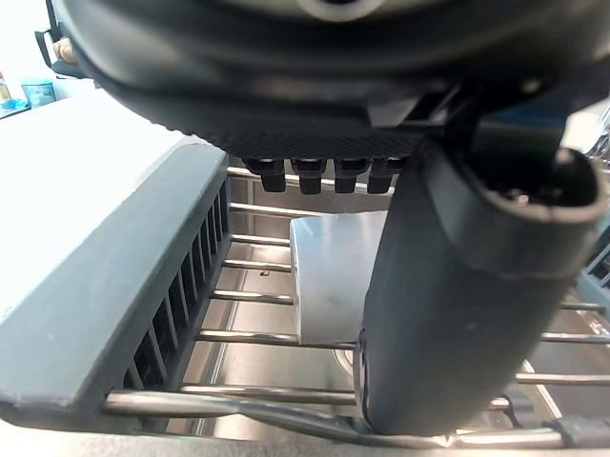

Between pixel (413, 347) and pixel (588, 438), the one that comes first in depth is pixel (413, 347).
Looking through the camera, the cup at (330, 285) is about 0.123 m away.
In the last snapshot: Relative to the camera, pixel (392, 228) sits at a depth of 0.064 m.
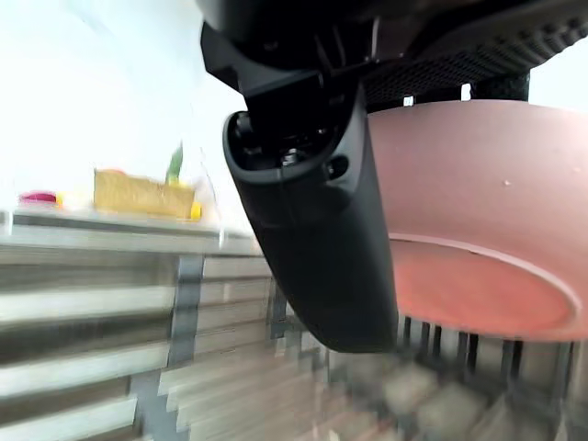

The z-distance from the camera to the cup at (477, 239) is 0.076 m.
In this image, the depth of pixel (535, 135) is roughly 0.069 m.
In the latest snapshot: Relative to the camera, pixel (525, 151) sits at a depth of 0.068 m.
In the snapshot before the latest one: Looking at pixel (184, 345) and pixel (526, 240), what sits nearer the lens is pixel (526, 240).
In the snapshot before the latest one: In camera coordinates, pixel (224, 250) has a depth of 0.204 m.
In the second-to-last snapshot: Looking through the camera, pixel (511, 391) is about 0.127 m away.
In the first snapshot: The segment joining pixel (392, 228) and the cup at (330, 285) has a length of 0.063 m.
